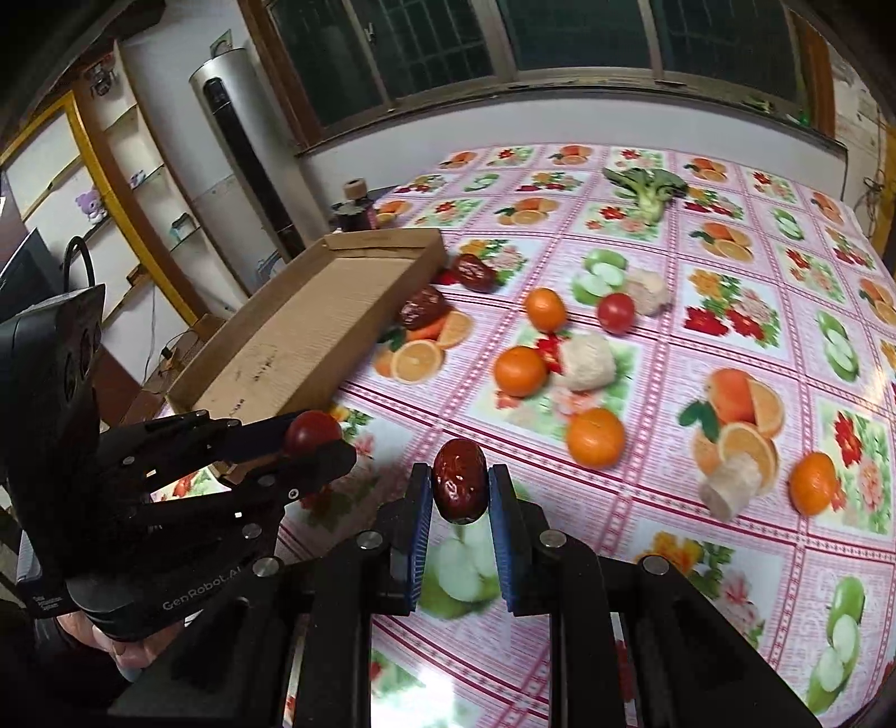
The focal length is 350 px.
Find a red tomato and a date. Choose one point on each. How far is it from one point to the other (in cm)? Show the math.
Red tomato: pixel (312, 428), depth ≈ 15.2 cm
Date: pixel (458, 466), depth ≈ 11.5 cm
Offset in the image plane ≈ 6.9 cm
Depth offset = 15.2 - 11.5 = 3.7 cm
Distance = √(offset in the image plane² + depth offset²) = √(6.9² + 3.7²) = 7.8 cm
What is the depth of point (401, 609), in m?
0.066
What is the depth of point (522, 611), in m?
0.066
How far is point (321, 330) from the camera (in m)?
0.329
